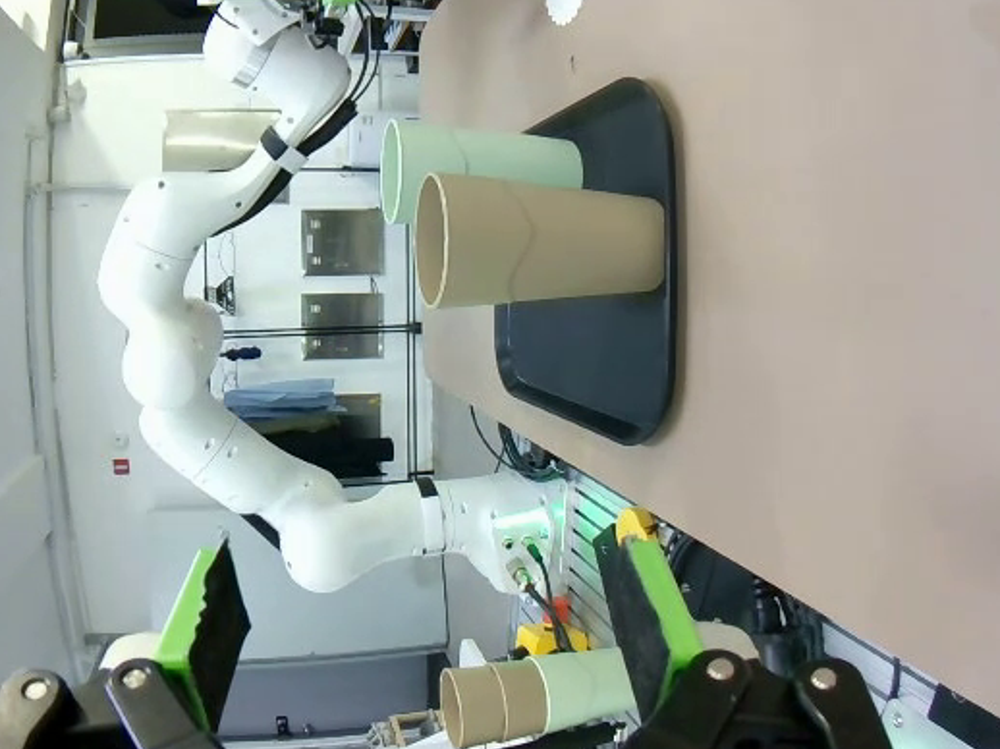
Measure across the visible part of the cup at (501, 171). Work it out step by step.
True size ≈ 17.0 cm
Edge pixels: (381, 171), (582, 171)
Size in the image = 582 - 381 = 201 px
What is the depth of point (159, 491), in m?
4.444
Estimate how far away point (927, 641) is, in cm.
23.3
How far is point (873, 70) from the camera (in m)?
0.254
